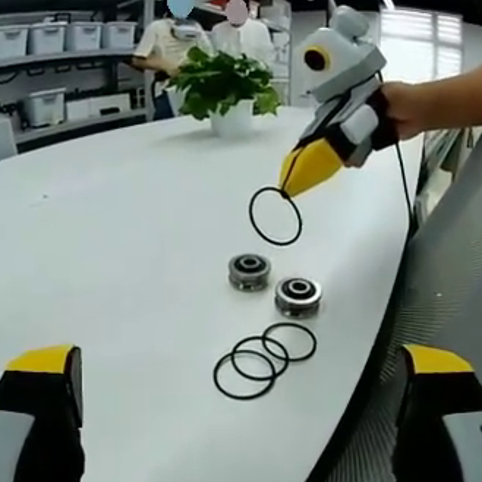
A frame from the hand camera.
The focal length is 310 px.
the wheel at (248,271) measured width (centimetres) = 4
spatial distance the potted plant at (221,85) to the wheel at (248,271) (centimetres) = 76
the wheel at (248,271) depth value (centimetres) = 29
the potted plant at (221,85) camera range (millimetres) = 904
